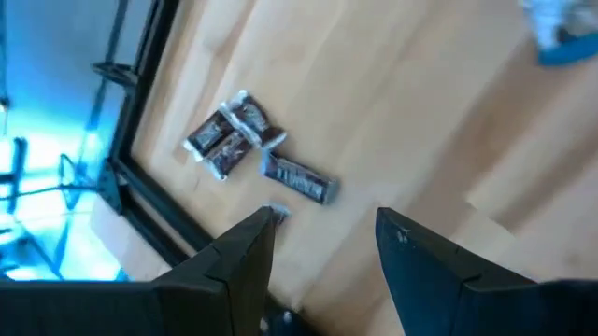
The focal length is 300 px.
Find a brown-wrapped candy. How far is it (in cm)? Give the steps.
Location: (215, 130)
Edge pixels: (199, 127), (217, 146)
Size in pixels = √((217 − 199)² + (146 − 127)²) = 26 px
Real size ≈ 3.0 cm
Depth = focal length × real size ÷ size in pixels = 300 × 3.0 ÷ 26 = 34.6 cm
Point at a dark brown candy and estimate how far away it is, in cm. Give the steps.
Location: (319, 187)
Edge pixels: (263, 162), (334, 194)
Size in pixels = √((334 − 263)² + (194 − 162)²) = 78 px
Real size ≈ 8.2 cm
Depth = focal length × real size ÷ size in pixels = 300 × 8.2 ÷ 78 = 31.5 cm
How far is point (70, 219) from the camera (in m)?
2.342
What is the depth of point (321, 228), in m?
0.316
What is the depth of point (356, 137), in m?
0.283
